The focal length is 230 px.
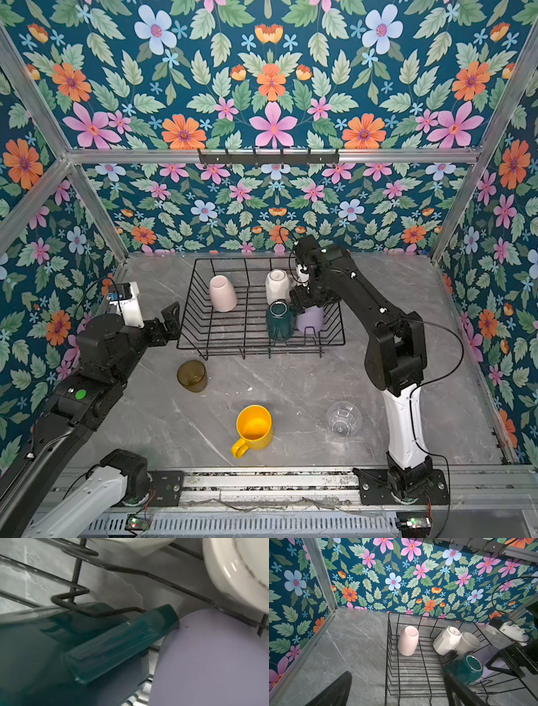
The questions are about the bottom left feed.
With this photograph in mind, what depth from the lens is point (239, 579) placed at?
88 mm

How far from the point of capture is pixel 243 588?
0.290 ft

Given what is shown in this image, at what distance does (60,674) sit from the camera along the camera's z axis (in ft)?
0.344

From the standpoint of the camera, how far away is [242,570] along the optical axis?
0.086m

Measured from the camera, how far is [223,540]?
87mm

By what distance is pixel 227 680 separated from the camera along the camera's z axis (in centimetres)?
6.8

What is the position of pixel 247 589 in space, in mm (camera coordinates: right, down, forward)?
(46, -13, 88)

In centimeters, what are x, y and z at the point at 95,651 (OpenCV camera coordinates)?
(-1.6, 1.3, 11.3)

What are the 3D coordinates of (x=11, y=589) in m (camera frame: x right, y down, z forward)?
(-0.096, -0.023, 0.239)

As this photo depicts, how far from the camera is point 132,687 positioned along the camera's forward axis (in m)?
0.160

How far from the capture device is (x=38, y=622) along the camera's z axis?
0.123 m

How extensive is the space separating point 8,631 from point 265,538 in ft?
0.352
